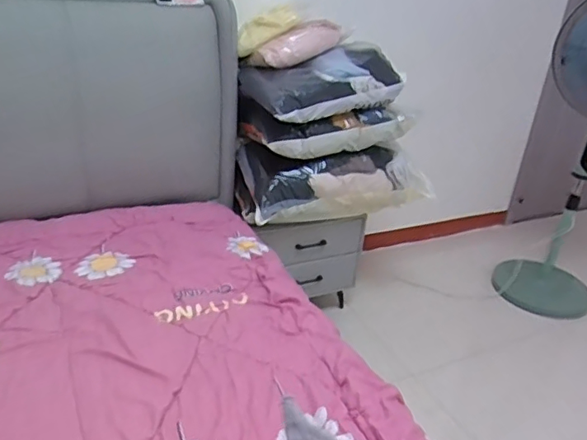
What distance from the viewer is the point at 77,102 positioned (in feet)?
5.419

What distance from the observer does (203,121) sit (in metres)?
1.787

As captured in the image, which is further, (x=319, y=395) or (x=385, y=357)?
(x=385, y=357)

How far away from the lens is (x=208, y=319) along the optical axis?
1.333m

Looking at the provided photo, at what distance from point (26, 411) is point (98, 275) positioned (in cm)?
45.2

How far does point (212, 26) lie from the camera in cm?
170.7

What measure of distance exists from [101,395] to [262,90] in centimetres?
100.4

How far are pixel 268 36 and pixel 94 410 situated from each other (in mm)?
1207

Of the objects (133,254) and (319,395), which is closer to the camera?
(319,395)

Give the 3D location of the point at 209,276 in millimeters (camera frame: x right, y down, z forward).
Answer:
(-223, 151, 1475)

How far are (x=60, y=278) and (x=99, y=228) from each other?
268mm

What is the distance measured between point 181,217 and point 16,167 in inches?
19.65

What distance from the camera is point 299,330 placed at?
1.308 metres

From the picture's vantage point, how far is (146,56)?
66.11 inches

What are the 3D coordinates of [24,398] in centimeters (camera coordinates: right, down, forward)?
(-51.8, 34.3, 106.0)

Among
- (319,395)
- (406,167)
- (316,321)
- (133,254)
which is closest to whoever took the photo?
(319,395)

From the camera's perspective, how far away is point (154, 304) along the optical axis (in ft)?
4.494

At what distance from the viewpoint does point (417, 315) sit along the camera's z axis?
2281 millimetres

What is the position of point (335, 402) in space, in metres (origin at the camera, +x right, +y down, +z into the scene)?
(0.085, 0.365, 1.106)

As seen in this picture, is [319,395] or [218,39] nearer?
[319,395]

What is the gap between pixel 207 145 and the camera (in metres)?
1.810

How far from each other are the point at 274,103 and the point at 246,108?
20.7cm

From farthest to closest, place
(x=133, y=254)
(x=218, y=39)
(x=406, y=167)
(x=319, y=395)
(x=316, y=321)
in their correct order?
(x=406, y=167), (x=218, y=39), (x=133, y=254), (x=316, y=321), (x=319, y=395)
